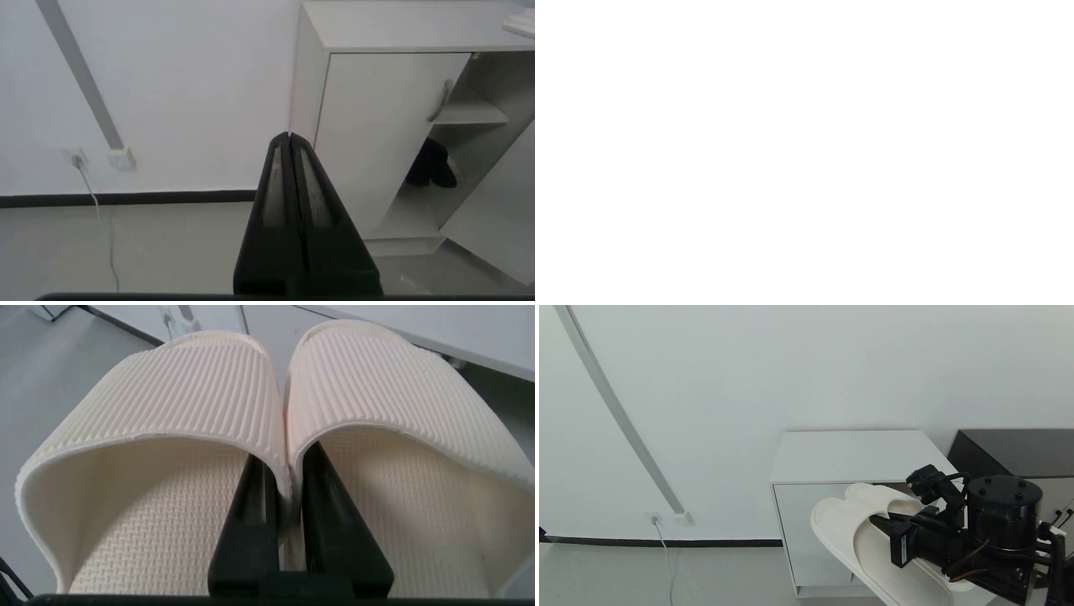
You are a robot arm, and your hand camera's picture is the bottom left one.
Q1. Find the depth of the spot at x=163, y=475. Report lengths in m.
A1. 0.201 metres

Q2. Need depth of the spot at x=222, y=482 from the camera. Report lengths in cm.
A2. 19.6 centimetres

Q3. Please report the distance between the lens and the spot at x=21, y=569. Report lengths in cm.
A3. 103.7 centimetres

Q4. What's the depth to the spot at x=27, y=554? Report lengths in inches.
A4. 41.8 inches

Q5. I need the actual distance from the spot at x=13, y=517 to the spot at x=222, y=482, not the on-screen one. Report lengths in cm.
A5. 142.7 centimetres

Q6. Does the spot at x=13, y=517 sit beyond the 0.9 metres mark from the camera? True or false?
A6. true

